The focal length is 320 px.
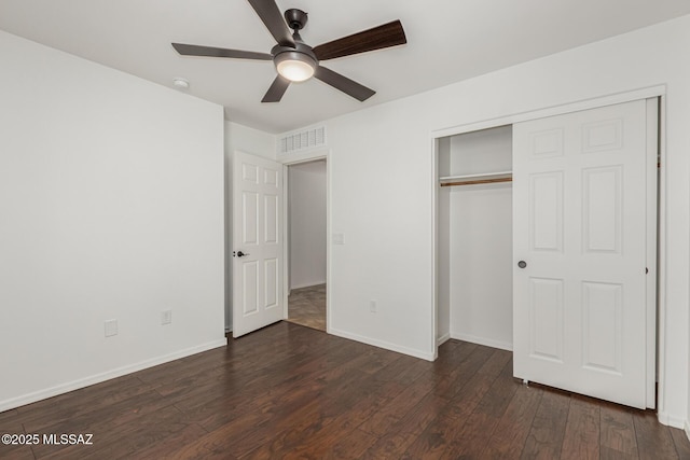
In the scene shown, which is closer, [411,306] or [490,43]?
[490,43]

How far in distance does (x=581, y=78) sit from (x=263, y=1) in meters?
2.25

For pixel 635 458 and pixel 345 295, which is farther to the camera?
pixel 345 295

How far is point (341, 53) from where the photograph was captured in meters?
1.93

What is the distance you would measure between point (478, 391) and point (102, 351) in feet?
9.93

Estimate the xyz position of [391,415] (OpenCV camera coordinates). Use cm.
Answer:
(32, 125, 216)

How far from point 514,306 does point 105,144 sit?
3653mm

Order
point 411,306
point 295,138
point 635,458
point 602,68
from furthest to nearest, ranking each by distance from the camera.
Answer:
point 295,138, point 411,306, point 602,68, point 635,458

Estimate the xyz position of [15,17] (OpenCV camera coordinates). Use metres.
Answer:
(-2.10, -1.35, 2.04)

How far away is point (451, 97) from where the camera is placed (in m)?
2.92

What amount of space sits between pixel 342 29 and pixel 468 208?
2.22 metres

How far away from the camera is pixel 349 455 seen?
5.84 feet

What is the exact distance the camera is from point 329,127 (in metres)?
3.81

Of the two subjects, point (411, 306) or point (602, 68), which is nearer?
point (602, 68)

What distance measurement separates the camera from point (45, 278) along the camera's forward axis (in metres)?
2.36

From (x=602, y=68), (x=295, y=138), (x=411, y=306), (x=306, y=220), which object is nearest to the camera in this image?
(x=602, y=68)

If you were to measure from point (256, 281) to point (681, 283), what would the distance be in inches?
147

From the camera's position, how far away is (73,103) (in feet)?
8.19

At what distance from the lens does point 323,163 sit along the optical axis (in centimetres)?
639

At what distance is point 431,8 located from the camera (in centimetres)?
192

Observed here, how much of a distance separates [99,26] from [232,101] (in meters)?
1.28

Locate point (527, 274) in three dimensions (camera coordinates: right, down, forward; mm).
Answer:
(1476, 357, 2586)

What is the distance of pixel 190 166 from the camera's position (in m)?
3.23
